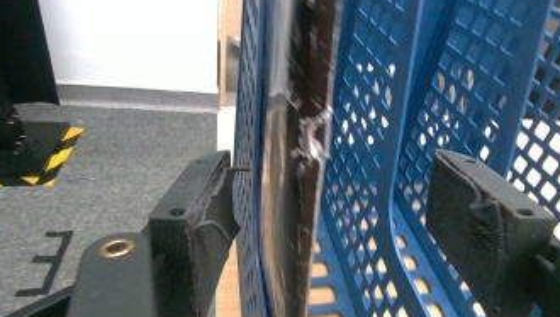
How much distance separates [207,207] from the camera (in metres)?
0.078

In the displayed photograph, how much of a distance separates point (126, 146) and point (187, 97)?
14.36 inches

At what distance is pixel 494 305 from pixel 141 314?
0.067 m

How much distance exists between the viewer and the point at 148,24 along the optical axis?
1.409 m

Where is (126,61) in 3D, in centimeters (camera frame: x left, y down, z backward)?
(61.6, -38.9, -149.5)

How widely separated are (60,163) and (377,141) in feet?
4.222

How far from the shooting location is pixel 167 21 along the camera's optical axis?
4.615 feet

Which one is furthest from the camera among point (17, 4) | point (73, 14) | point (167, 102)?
point (167, 102)

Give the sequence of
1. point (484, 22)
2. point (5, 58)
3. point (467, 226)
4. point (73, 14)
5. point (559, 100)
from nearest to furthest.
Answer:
point (467, 226), point (484, 22), point (559, 100), point (5, 58), point (73, 14)

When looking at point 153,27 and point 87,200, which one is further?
point 153,27

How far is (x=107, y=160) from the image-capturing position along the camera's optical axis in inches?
50.59

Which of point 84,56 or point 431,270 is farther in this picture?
point 84,56

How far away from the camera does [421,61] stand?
0.323 metres

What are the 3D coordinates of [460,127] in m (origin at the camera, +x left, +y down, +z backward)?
(-0.142, -0.024, -0.282)

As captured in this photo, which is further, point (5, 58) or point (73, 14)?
point (73, 14)

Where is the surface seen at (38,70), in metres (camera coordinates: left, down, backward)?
(0.769, -0.281, -1.189)

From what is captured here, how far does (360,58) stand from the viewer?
267 millimetres

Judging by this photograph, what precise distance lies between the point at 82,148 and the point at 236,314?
125.7cm

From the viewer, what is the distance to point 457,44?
285mm

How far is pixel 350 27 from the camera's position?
0.935 feet

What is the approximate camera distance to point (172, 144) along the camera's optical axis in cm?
139.5

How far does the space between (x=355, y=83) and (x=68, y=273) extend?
947 millimetres
